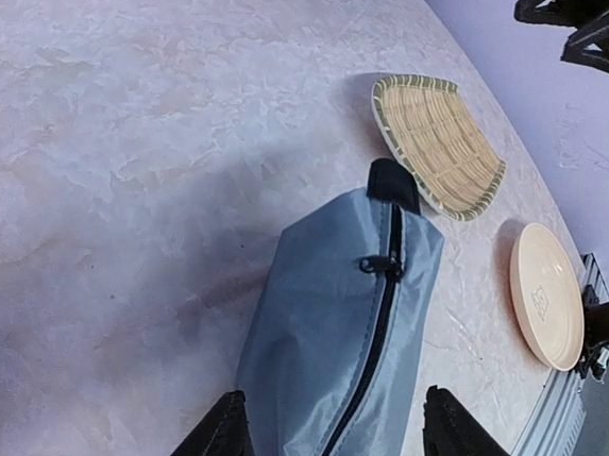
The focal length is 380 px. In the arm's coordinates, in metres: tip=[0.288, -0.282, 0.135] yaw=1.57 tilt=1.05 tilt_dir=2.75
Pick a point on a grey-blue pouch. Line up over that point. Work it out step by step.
Grey-blue pouch: pixel (332, 354)
Spot straight below the gripper: (209, 401)
Gap right in the image ≈ 0.025 m
Gap up in the image ≈ 0.021 m
Image right, in the arm's axes = (cos(yaw), sin(yaw)) = (cos(1.57), sin(1.57)) = (0.001, 1.000)
Image up, in the arm's axes = (-sin(yaw), cos(yaw)) = (-1.000, 0.001)
Move = gap right × image right + gap up × image up = 0.025 × (0.001, 1.000) + 0.021 × (-1.000, 0.001) = (-0.021, 0.025) m
Goal = tip + move = (0.288, -0.282) + (-0.021, 0.025) = (0.267, -0.257) m
Length of the move = √((-0.021)² + 0.025²) = 0.033 m
Lined up before moving (within 0.02 m)? 0.033 ≥ 0.02, so no
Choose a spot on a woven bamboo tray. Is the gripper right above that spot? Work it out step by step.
Woven bamboo tray: pixel (433, 136)
Spot straight below the gripper: (209, 401)
Gap right in the image ≈ 0.216 m
Gap up in the image ≈ 0.277 m
Image right, in the arm's axes = (cos(yaw), sin(yaw)) = (cos(1.57), sin(1.57)) = (0.001, 1.000)
Image up, in the arm's axes = (-sin(yaw), cos(yaw)) = (-1.000, 0.001)
Move = gap right × image right + gap up × image up = 0.216 × (0.001, 1.000) + 0.277 × (-1.000, 0.001) = (-0.277, 0.216) m
Goal = tip + move = (0.288, -0.282) + (-0.277, 0.216) = (0.011, -0.066) m
Length of the move = √((-0.277)² + 0.216²) = 0.351 m
Lined up (within 0.02 m)? 0.351 ≥ 0.02, so no
